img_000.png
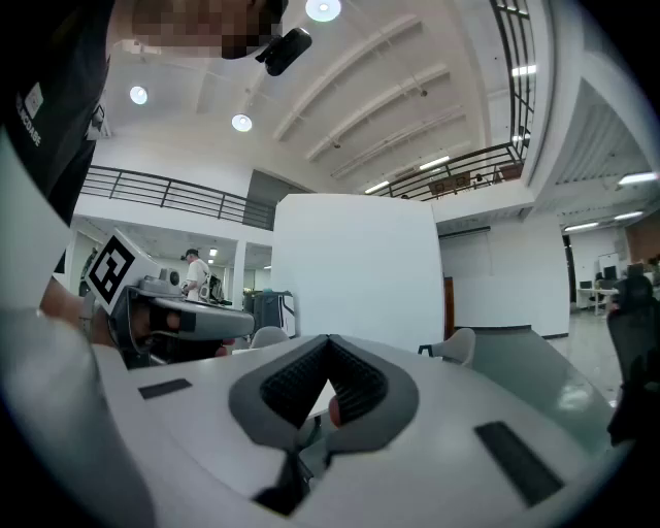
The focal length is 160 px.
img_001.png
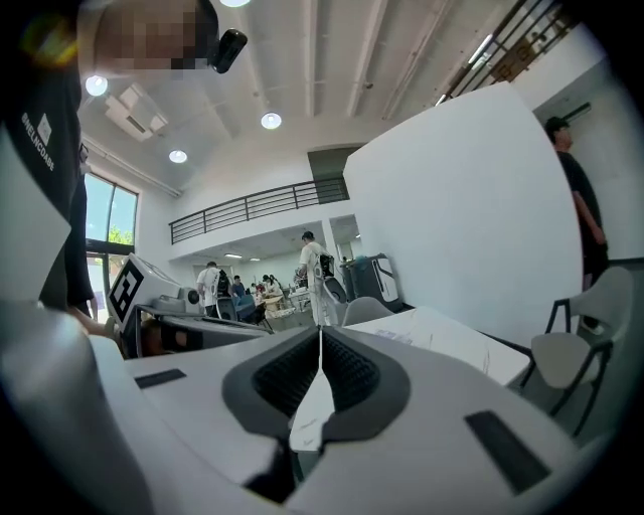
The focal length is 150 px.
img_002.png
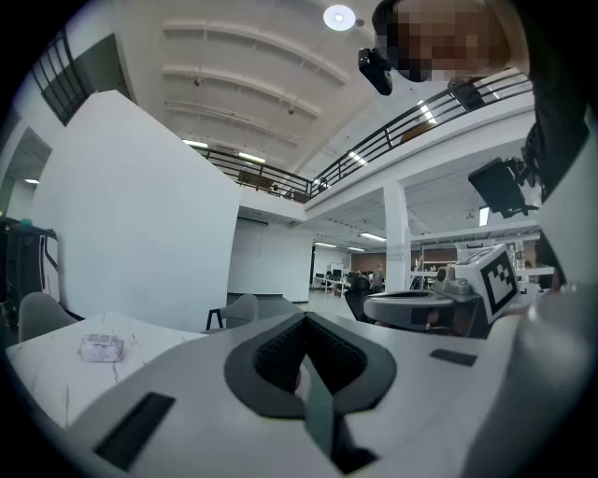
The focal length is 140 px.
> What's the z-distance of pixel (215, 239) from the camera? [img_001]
About 3.91 meters.
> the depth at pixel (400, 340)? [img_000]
About 1.44 meters.
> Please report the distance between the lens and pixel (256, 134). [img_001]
About 3.94 meters.
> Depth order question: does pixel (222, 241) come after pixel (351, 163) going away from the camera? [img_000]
No.
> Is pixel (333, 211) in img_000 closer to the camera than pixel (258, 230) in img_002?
Yes.
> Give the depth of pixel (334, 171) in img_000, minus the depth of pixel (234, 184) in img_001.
1.79 meters.
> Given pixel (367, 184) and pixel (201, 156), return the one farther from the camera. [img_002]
Pixel (367, 184).
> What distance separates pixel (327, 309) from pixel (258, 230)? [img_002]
About 3.00 meters.
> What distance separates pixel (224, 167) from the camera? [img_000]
About 3.47 meters.
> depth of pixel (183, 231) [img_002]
About 1.20 meters.
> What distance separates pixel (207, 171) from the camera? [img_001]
About 3.85 meters.
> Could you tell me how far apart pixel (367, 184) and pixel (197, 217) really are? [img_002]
About 2.31 meters.
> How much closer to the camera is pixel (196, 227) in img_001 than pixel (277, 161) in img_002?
1.59 meters.
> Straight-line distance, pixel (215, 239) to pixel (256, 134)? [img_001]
About 3.61 meters.
